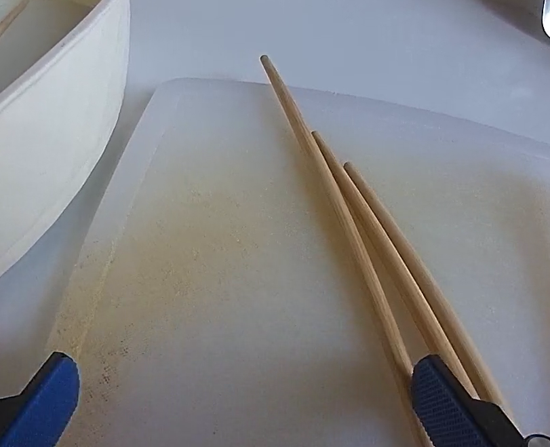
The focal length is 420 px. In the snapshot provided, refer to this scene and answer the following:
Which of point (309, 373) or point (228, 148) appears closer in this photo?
point (309, 373)

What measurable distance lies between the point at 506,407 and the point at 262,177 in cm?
13.0

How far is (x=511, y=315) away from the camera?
14.0 centimetres

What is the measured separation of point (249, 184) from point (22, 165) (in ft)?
0.29

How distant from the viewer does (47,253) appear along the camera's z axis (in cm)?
15.1

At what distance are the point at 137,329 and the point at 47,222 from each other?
2.32 inches

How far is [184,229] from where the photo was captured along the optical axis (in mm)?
152

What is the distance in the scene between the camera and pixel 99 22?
0.391ft

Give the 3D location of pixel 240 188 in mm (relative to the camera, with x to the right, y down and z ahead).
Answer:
(-14, -14, 165)

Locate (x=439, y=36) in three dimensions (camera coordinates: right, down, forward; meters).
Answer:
(0.127, -0.143, 0.278)

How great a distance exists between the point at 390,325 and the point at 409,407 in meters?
0.03

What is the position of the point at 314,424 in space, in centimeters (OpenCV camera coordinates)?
(1.3, 6.1, 11.6)

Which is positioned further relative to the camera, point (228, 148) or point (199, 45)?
point (199, 45)

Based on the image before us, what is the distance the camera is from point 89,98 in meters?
0.14

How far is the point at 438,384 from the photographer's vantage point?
9.3cm

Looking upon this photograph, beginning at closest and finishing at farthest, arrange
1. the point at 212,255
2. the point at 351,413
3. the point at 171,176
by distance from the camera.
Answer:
the point at 351,413, the point at 212,255, the point at 171,176

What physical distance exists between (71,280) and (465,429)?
0.13 meters

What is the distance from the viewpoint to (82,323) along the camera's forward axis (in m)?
0.13

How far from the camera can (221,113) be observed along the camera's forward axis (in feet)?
0.62

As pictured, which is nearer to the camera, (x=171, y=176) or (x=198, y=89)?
(x=171, y=176)

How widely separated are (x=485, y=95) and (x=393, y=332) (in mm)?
186

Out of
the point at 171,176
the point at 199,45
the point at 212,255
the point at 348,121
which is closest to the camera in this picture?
the point at 212,255

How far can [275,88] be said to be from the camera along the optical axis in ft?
0.67
